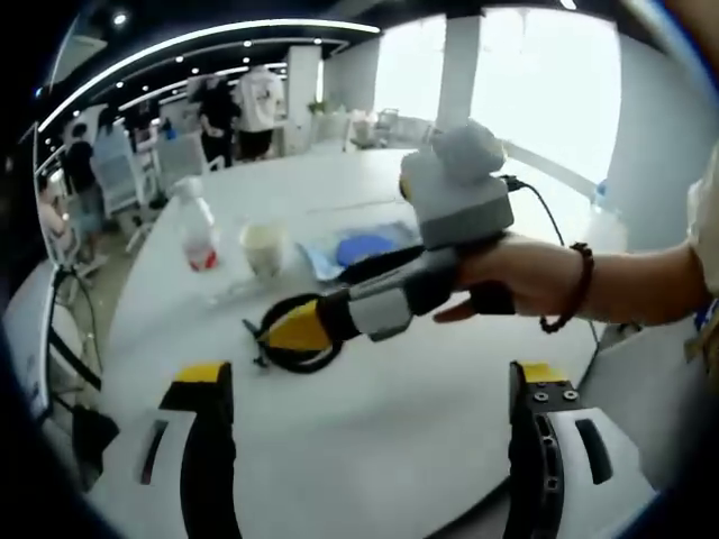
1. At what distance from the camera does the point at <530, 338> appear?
272mm
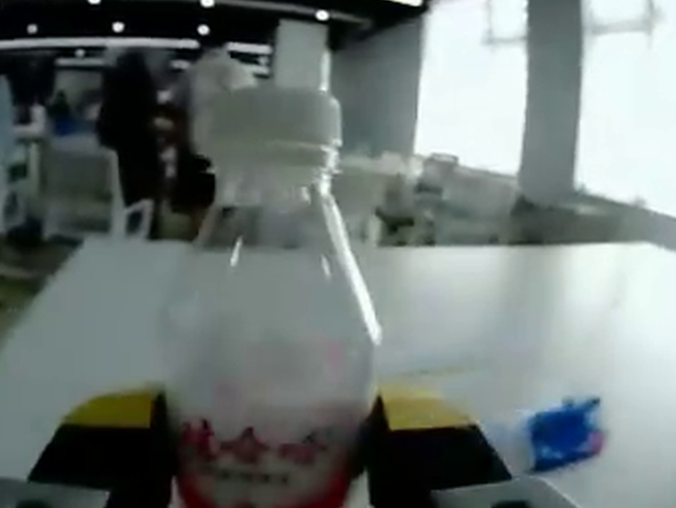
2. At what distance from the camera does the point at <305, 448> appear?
86mm
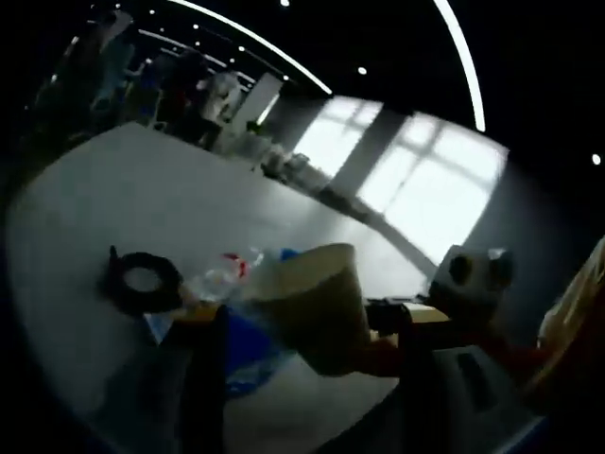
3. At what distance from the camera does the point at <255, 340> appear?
234mm
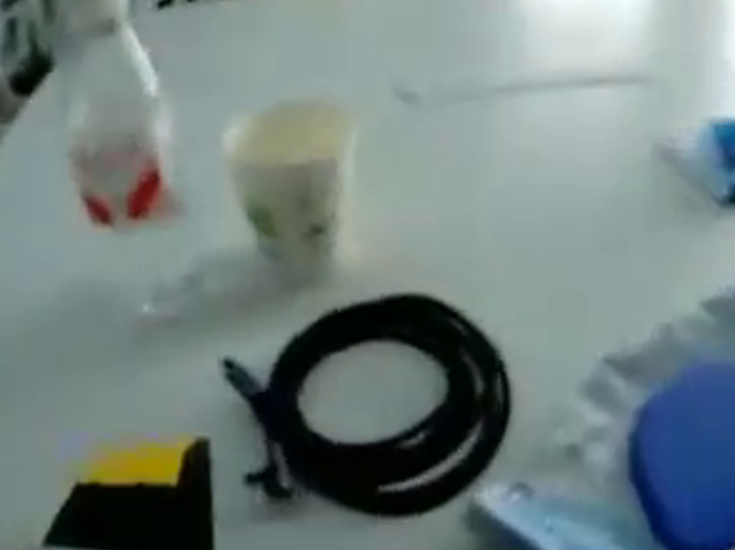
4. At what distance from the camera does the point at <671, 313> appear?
250mm
